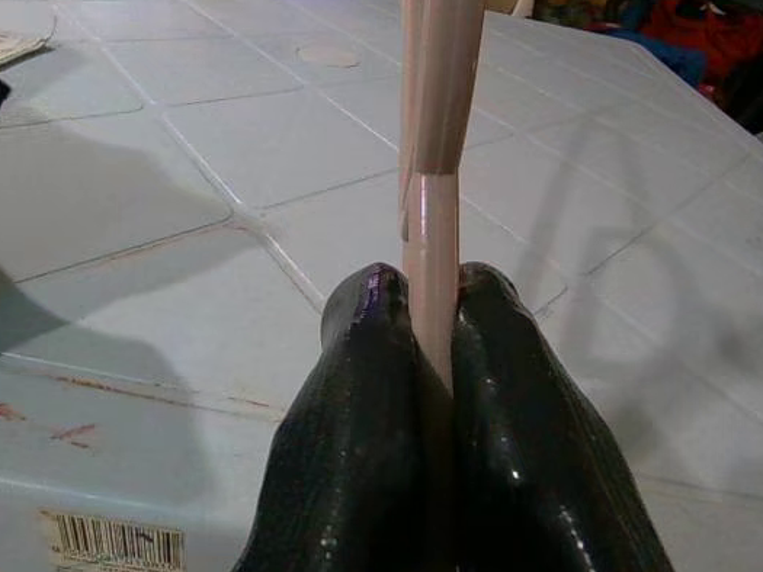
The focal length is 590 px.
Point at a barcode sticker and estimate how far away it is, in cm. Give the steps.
Location: (112, 542)
Endpoints: (51, 548), (185, 570)
Size in the image = √((185 − 51)² + (570 − 548)²) = 136 px
Physical size ≈ 3.1 cm
Distance from the camera = focal length × physical size ÷ size in the image = 590 × 3.1 ÷ 136 = 13.4 cm
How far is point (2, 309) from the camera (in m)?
0.173
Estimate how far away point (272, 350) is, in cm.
17.8
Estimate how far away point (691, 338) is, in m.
0.239
